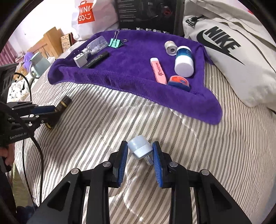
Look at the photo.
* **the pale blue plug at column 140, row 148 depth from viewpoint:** 105 millimeters
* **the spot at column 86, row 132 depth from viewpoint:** 149 millimeters
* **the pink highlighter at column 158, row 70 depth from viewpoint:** 174 millimeters
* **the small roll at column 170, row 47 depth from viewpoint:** 197 millimeters
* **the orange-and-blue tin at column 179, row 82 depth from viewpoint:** 143 millimeters
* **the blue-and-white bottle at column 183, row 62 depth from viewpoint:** 152 millimeters
